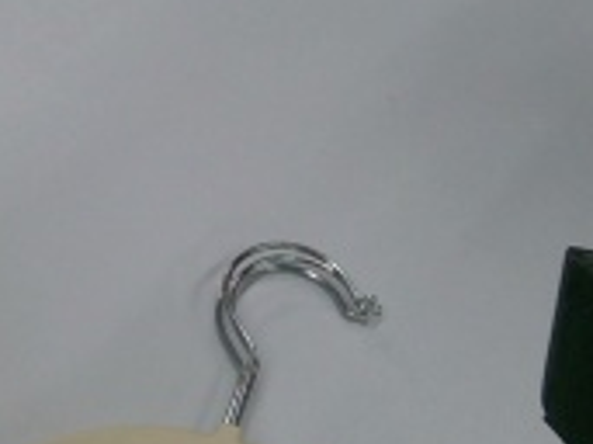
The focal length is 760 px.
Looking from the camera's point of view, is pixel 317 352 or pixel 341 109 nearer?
pixel 317 352

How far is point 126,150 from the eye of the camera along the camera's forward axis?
316 millimetres

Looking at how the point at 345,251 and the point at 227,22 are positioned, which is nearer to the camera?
the point at 345,251

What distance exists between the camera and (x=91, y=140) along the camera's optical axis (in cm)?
31.8

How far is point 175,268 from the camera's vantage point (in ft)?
0.917

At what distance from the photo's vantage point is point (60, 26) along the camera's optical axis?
1.200ft

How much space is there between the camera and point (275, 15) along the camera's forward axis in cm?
39.2

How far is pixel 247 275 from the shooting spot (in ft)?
0.928

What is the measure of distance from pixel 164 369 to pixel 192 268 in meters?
0.044

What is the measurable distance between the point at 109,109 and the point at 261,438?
16.7 centimetres

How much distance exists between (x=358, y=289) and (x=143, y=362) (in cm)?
8.4

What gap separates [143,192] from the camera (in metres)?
0.302

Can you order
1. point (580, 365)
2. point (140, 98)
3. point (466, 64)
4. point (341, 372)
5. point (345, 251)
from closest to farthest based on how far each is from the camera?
point (580, 365) < point (341, 372) < point (345, 251) < point (140, 98) < point (466, 64)

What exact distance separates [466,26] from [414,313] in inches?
7.25

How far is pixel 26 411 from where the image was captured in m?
0.233

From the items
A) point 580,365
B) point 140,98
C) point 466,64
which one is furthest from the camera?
point 466,64

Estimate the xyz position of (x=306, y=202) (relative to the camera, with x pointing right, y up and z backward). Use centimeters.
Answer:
(0.3, 0.8, -31.1)

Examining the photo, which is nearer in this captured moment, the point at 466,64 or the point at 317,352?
the point at 317,352

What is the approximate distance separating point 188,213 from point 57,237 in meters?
0.053

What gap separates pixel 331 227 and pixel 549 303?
0.271ft

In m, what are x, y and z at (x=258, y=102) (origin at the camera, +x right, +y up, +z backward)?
(-0.019, 0.054, -0.347)

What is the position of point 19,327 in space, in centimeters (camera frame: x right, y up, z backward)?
(-9.8, -3.7, -25.3)

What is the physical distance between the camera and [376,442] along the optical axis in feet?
0.812
